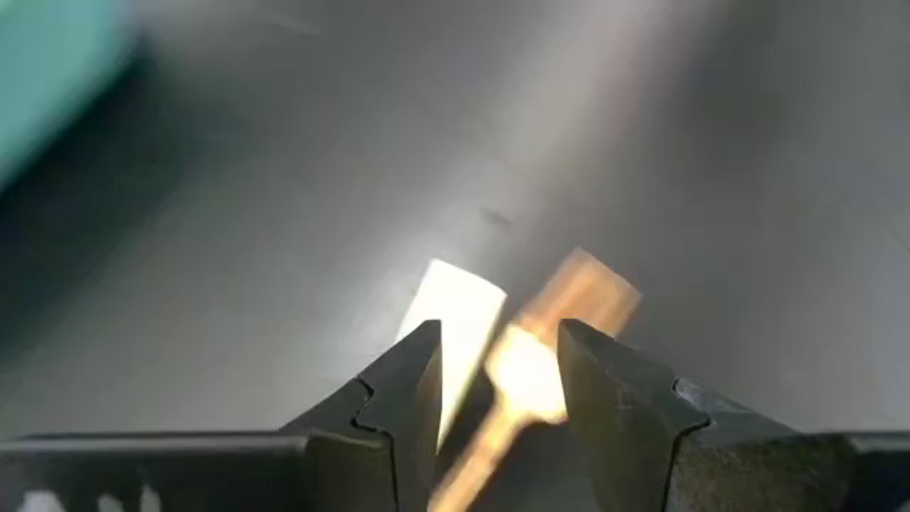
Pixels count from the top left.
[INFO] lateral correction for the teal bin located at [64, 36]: left
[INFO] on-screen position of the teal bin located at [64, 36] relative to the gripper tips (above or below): above
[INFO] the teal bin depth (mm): 155
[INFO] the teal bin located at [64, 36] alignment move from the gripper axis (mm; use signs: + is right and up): (-144, 74)
